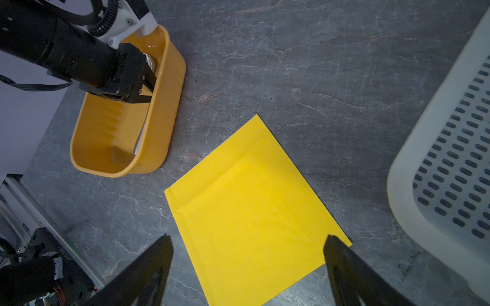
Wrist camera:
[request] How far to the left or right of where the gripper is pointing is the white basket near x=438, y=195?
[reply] Just about 20.5 cm to the right.
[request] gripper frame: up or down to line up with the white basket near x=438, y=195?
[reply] The gripper should go down.
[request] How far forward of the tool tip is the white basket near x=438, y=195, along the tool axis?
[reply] I'd say 7.8 cm.
